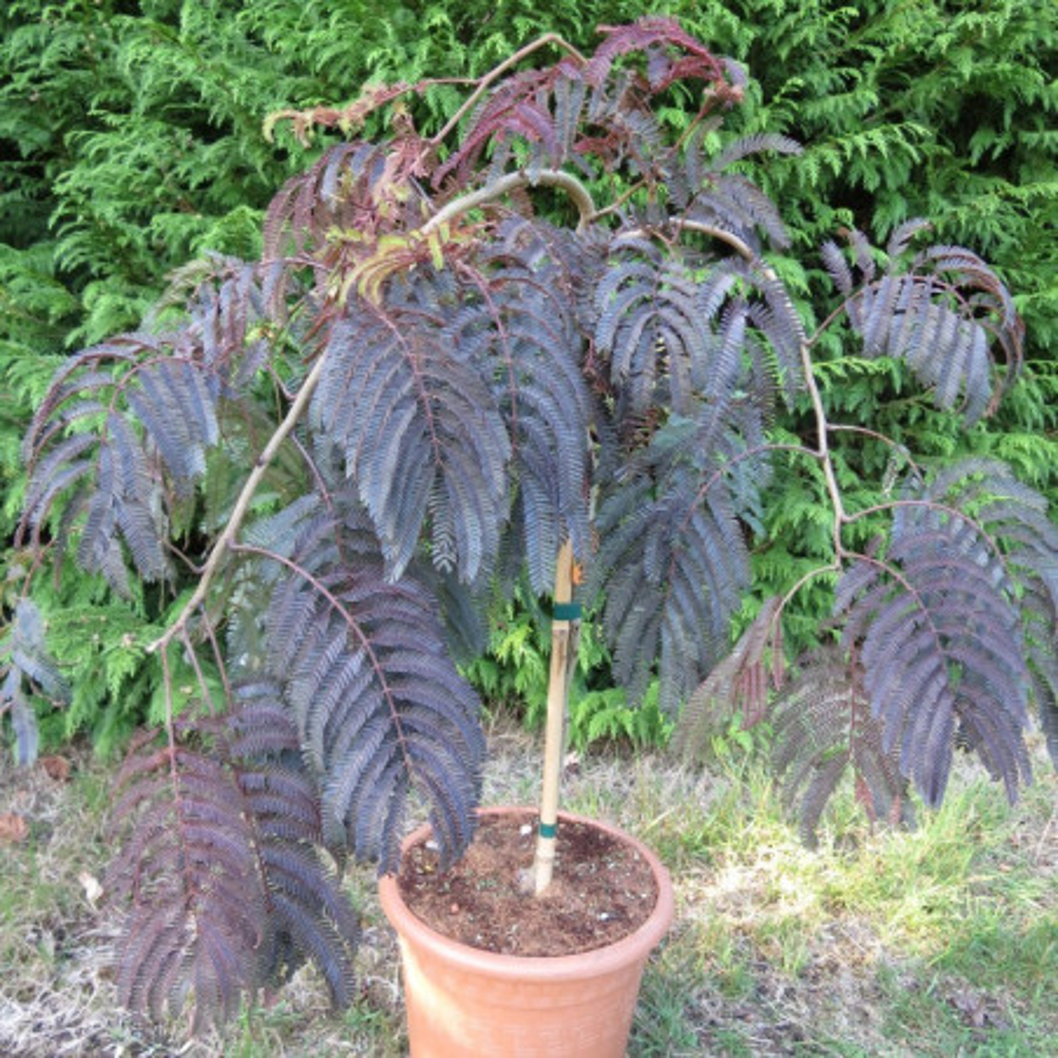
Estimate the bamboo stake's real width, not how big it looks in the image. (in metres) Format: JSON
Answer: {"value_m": 0.02}
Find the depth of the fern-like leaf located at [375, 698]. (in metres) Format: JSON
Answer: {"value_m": 1.48}
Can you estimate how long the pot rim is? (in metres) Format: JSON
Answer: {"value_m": 0.34}
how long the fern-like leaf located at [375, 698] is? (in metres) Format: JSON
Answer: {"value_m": 0.35}
